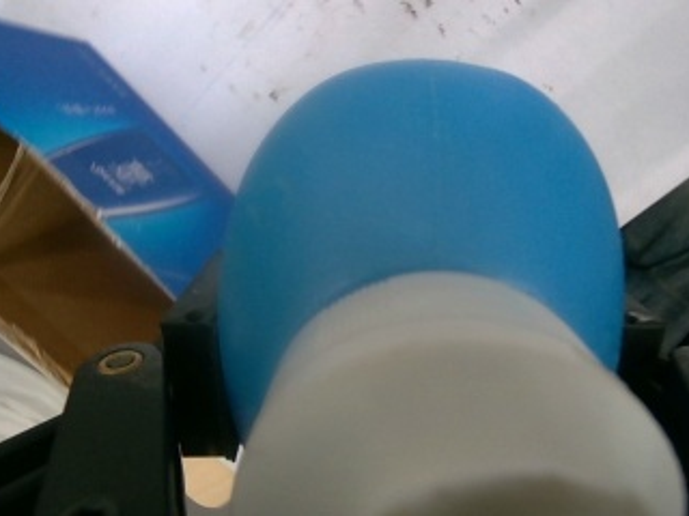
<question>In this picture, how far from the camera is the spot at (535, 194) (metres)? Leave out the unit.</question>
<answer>0.08</answer>
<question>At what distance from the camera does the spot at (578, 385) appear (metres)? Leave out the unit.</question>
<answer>0.06</answer>
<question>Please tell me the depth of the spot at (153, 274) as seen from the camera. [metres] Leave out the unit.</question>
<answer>0.24</answer>
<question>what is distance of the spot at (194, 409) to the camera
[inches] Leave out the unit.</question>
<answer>4</answer>
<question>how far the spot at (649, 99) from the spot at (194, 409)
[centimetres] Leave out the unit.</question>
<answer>37</answer>
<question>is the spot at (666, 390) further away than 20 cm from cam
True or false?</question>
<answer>false</answer>
